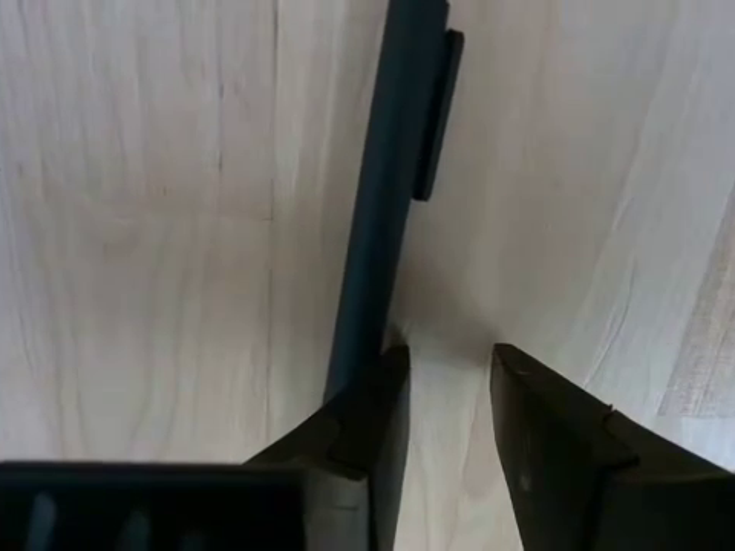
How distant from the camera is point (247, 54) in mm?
88

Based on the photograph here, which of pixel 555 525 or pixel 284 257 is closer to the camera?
pixel 555 525

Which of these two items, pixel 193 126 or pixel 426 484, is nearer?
pixel 193 126

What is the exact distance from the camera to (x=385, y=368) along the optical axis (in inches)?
3.48

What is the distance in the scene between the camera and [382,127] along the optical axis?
0.089m

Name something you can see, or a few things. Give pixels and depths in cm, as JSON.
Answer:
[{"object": "black pen", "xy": [382, 199], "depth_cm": 9.3}]

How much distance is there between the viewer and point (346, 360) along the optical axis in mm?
103

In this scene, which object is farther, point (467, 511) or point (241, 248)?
point (467, 511)

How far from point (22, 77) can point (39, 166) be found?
15 millimetres

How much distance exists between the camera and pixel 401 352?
9.7 cm

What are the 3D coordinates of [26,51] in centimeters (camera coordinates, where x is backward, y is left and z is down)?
(-8.7, 5.7, -3.8)

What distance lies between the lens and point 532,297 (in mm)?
106

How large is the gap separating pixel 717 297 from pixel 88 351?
13.9cm

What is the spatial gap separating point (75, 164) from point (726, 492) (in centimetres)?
10.6

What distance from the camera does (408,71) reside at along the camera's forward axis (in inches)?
3.38

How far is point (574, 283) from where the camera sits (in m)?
0.106

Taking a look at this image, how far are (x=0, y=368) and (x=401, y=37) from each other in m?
0.103

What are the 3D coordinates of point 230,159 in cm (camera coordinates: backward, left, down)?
(-9.4, 2.5, -2.2)
